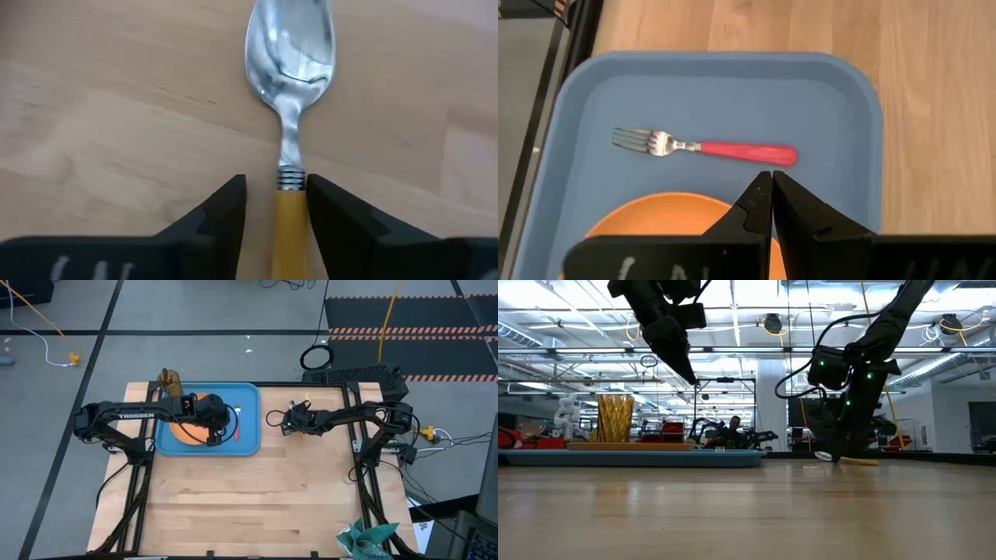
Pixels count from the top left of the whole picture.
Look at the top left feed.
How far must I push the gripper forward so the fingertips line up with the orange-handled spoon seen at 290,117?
The orange-handled spoon seen at 290,117 is 10 mm ahead.
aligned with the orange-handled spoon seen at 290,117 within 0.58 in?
no
